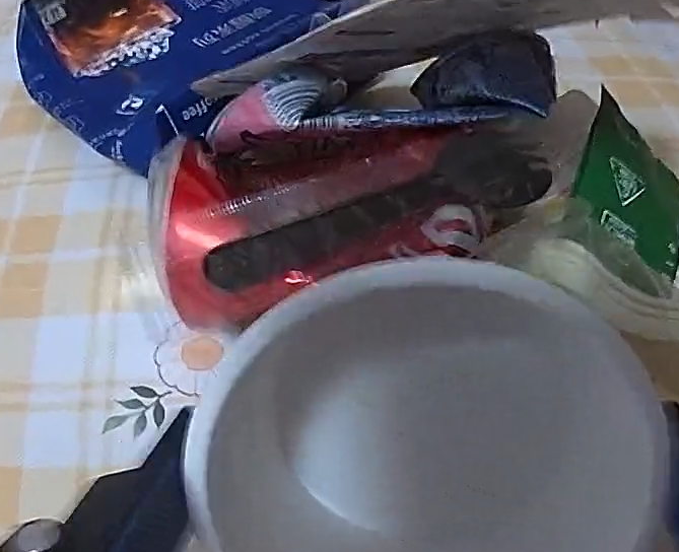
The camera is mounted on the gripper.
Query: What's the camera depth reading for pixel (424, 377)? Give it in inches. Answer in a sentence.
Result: Pixel (424, 377) sits about 4.9 inches away.
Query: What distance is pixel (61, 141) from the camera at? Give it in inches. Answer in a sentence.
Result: Pixel (61, 141) sits about 10.2 inches away.
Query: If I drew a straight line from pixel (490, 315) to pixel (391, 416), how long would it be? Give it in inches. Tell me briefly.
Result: Just about 1.3 inches.
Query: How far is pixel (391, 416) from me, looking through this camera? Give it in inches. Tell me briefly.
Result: Maybe 5.0 inches.
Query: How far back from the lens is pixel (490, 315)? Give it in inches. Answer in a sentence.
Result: That's 4.4 inches.
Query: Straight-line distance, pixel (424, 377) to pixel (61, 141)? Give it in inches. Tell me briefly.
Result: Roughly 8.3 inches.
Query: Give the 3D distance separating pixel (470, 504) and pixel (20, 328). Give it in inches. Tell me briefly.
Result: 6.2 inches
